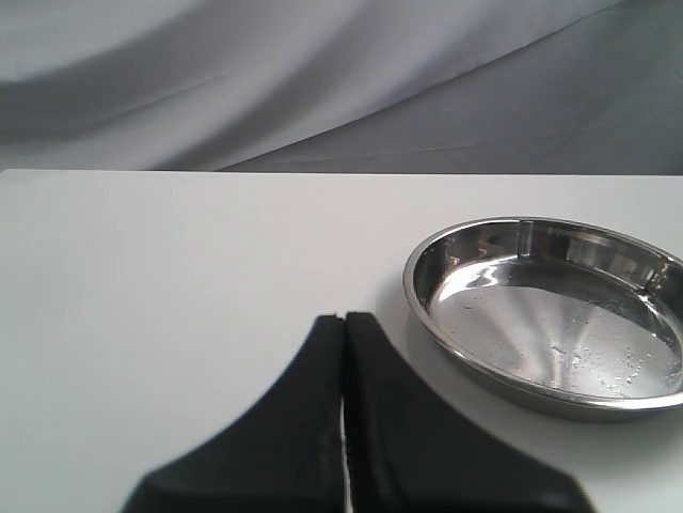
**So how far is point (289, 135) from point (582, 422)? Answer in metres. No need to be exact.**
0.89

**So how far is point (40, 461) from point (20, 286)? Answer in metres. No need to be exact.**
0.20

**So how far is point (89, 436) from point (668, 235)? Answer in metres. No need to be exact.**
0.53

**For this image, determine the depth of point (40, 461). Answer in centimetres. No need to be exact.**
32

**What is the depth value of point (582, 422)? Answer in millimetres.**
323

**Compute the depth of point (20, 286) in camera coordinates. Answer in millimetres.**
466

